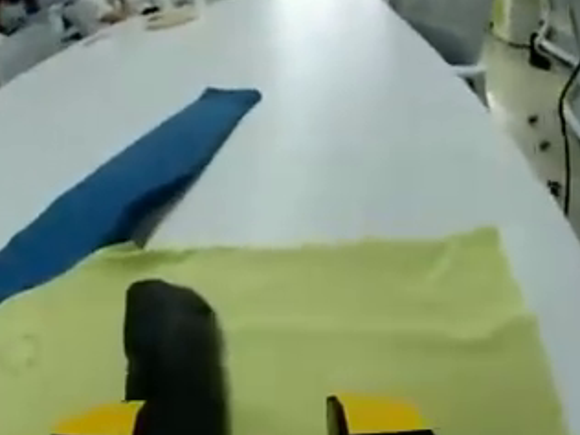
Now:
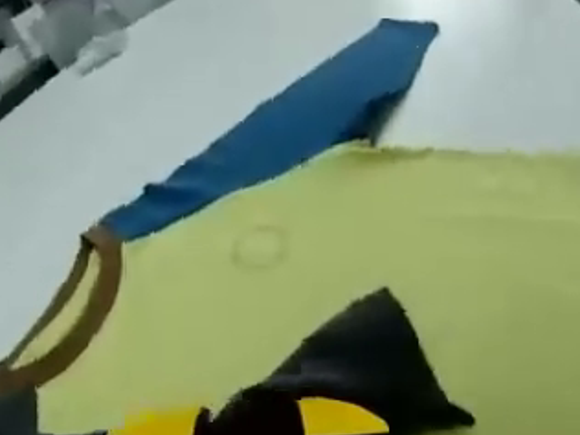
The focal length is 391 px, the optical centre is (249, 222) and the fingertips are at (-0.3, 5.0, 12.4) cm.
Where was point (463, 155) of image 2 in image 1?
[232, 253]
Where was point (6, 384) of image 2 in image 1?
out of view
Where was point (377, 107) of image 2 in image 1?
[145, 205]
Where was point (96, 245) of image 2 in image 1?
out of view
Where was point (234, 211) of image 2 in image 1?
[8, 317]
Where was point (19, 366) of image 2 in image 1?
out of view
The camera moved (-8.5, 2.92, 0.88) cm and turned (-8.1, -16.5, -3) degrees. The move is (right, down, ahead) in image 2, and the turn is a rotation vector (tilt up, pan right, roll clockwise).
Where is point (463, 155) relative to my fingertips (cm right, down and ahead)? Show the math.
In image 1: (232, 253)
Lens distortion: too large to triangulate
Depth: about 23.4 cm
Right of the camera: about 14.5 cm
Down from the camera: about -4.6 cm
Offset = (right, down, depth) - fingertips = (14.5, -4.6, 23.4) - (-0.3, 5.0, 12.4) = (14.8, -9.6, 11.0) cm
Would the fingertips close on that exact spot? no
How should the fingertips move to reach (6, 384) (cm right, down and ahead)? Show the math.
In image 1: out of view, so can't triangulate
Depth: about 20.1 cm
Right of the camera: about -15.7 cm
Down from the camera: about 10.5 cm
Offset = (right, down, depth) - fingertips = (-15.7, 10.5, 20.1) - (-0.3, 5.0, 12.4) = (-15.4, 5.5, 7.7) cm
Would the fingertips close on that exact spot? no
